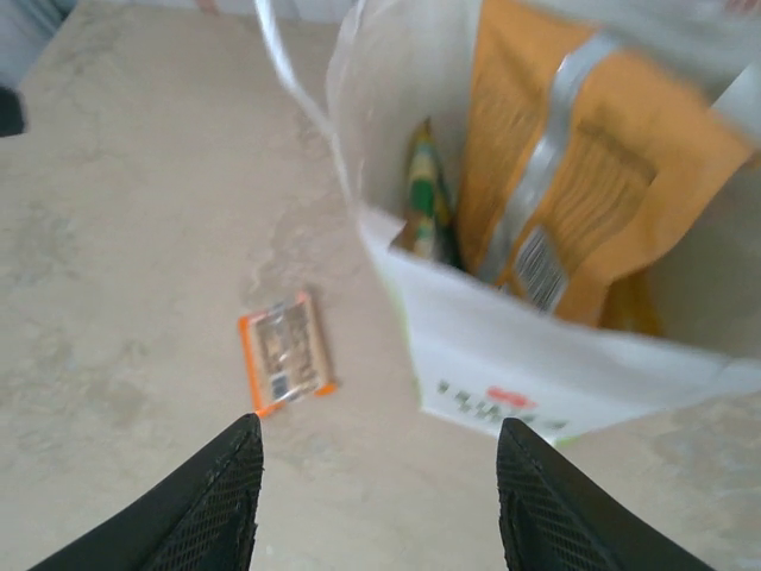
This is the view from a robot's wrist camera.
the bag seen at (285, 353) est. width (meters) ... 0.079
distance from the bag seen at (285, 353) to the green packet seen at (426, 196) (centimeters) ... 21.9
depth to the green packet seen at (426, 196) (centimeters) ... 27.9
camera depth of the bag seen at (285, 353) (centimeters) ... 42.7
